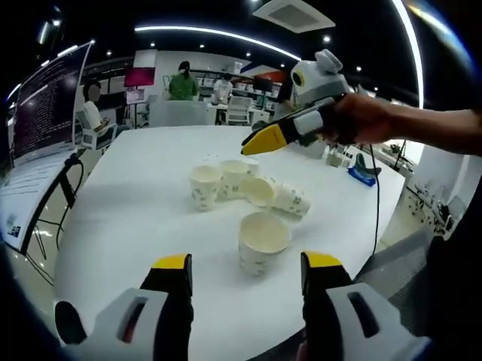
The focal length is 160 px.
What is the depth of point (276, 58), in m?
4.249
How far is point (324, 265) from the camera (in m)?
0.079
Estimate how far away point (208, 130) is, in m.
1.013
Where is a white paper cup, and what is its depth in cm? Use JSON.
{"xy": [205, 178], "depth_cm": 32.4}
